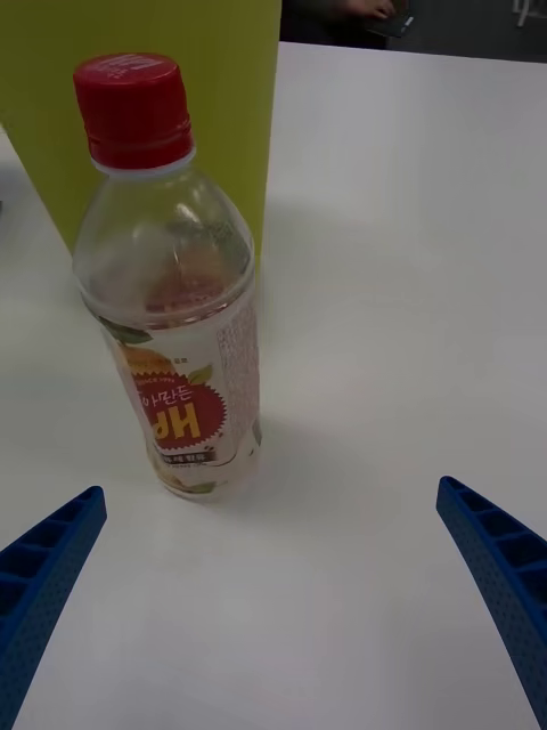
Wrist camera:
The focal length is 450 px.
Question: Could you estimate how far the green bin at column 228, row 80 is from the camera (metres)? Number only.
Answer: 0.25

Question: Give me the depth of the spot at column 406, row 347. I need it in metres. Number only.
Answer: 0.33

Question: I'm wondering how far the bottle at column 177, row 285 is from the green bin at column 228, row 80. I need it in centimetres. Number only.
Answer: 17

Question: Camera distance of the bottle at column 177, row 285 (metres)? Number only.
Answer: 0.15

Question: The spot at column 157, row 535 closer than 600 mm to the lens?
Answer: Yes.

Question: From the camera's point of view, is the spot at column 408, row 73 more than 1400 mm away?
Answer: No.

